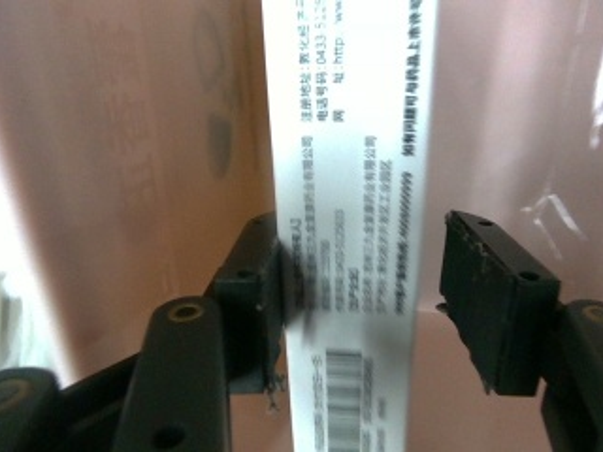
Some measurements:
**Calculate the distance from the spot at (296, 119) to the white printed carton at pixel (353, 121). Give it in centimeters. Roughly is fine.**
1 centimeter

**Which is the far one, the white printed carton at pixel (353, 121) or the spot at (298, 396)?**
the spot at (298, 396)

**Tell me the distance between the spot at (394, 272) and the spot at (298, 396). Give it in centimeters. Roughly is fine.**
4 centimeters

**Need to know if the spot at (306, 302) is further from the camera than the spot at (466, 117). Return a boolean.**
false

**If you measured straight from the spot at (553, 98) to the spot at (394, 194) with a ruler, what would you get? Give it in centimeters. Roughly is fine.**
11 centimeters

